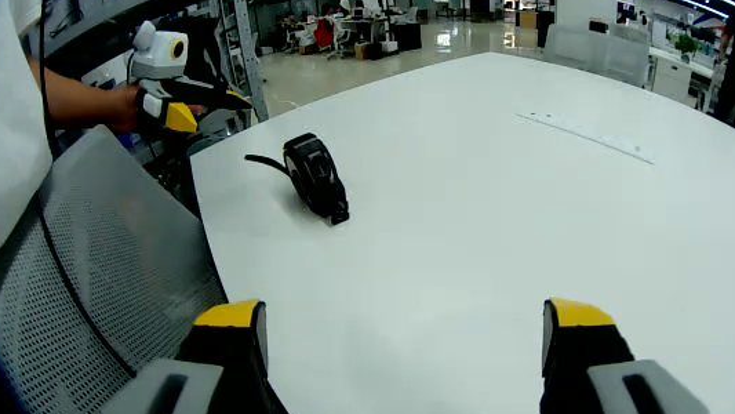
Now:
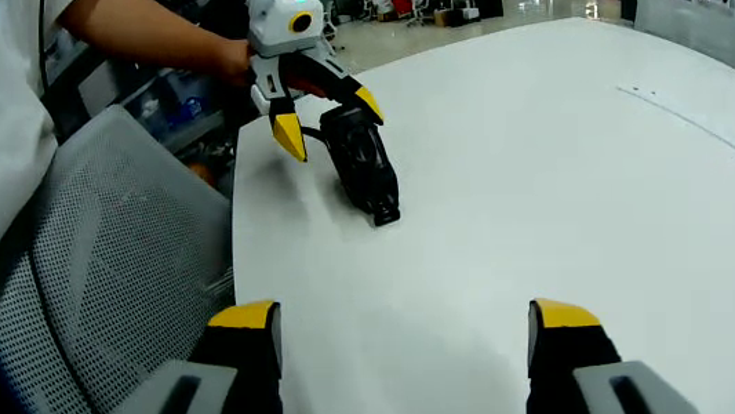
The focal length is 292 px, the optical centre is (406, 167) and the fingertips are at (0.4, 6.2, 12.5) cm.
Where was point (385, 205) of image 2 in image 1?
[339, 209]
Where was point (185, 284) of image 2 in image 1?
[162, 292]
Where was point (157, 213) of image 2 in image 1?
[137, 227]
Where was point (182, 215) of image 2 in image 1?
[157, 229]
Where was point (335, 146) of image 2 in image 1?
[298, 165]
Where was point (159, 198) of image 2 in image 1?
[138, 213]
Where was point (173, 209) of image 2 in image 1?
[149, 223]
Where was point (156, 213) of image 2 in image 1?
[136, 227]
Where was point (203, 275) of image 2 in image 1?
[177, 284]
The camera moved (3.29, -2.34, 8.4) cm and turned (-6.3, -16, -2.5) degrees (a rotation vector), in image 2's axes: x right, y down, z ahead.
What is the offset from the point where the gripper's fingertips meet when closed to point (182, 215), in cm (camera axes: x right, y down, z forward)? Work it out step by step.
Same point in image 1: (157, 229)
Lens distortion: too large to triangulate
Depth by eye ≈ 23.6 cm
Right of the camera ≈ -23.3 cm
Down from the camera ≈ 5.0 cm
From the fingertips = (right, down, depth) - fingertips = (-23.3, 5.0, 23.6) - (0.4, 6.2, 12.5) = (-23.7, -1.2, 11.1) cm
Would closing now pinch that exact spot? no
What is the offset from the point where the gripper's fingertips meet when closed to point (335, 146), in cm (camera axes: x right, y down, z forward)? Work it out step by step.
Same point in image 1: (298, 165)
Lens distortion: too large to triangulate
Depth by eye ≈ 25.2 cm
Right of the camera = (x - centre x) * depth / focal length = (335 - 406) * 25.2 / 292 = -6.1 cm
Down from the camera = (y - centre y) * depth / focal length = (146 - 167) * 25.2 / 292 = -1.8 cm
From the fingertips = (right, down, depth) - fingertips = (-6.1, -1.8, 25.2) - (0.4, 6.2, 12.5) = (-6.5, -8.0, 12.7) cm
Would closing now pinch that exact spot? no
